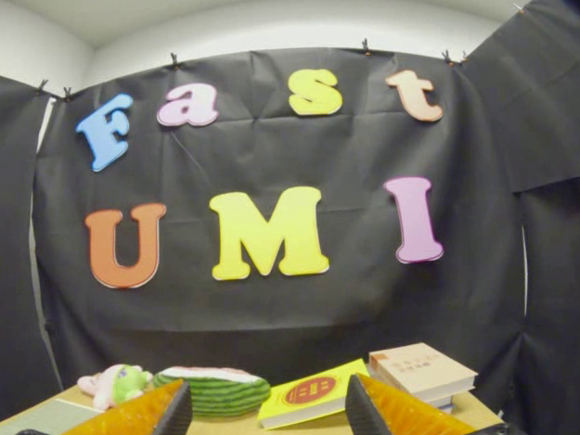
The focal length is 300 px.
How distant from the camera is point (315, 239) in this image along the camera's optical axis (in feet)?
2.858

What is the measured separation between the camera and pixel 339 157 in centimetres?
92.6

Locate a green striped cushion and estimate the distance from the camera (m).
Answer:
(213, 390), 0.529 m

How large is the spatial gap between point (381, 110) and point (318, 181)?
383 millimetres

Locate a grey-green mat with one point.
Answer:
[32,419]

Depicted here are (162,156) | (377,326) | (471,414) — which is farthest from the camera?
(162,156)

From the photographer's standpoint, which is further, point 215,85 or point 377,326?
point 215,85

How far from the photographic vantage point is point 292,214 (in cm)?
89.0

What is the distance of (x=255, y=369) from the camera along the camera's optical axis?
78.2 centimetres

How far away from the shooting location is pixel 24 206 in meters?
0.806

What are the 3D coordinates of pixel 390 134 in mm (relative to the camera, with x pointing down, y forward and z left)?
(-321, 918, -332)

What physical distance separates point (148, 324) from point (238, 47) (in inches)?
50.42

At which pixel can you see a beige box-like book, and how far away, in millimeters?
(422, 372), 512 millimeters

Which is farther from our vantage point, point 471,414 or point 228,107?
point 228,107

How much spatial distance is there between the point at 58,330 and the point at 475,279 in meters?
1.523

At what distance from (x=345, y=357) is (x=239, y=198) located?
0.639m

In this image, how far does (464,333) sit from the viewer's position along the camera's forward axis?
78.3 cm

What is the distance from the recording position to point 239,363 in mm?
786

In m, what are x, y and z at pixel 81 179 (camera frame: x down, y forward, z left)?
(-0.204, 0.940, 0.788)

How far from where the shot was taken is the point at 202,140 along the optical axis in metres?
0.947

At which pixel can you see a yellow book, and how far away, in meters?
(309,394), 0.556 meters
